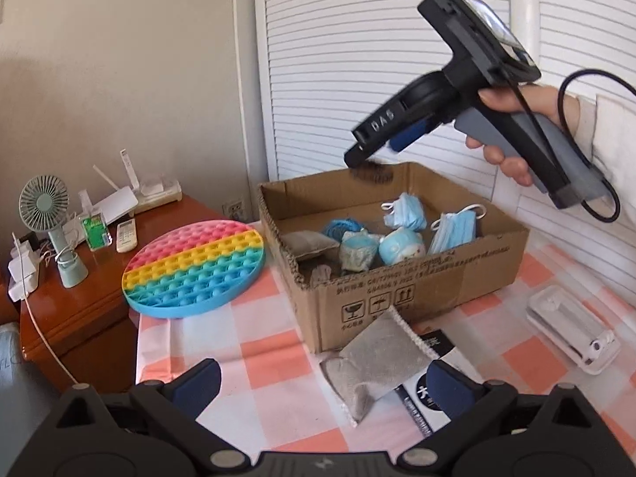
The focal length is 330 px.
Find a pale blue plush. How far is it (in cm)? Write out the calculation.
Location: (401, 249)
Edge pixels: (378, 251), (423, 238)
Apparent size = sqrt((423 - 378)^2 + (251 - 238)^2) = 47 px
True size: about 4.9 cm
Distance = focal length * true size / apparent size = 330 * 4.9 / 47 = 34.4 cm
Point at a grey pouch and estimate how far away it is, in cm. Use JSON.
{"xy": [306, 245], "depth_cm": 34.3}
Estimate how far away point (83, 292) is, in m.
0.463
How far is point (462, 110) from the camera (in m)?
0.205
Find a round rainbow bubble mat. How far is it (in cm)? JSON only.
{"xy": [194, 267], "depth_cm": 38.3}
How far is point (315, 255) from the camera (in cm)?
35.1
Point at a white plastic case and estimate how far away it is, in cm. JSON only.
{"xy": [569, 333], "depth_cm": 26.2}
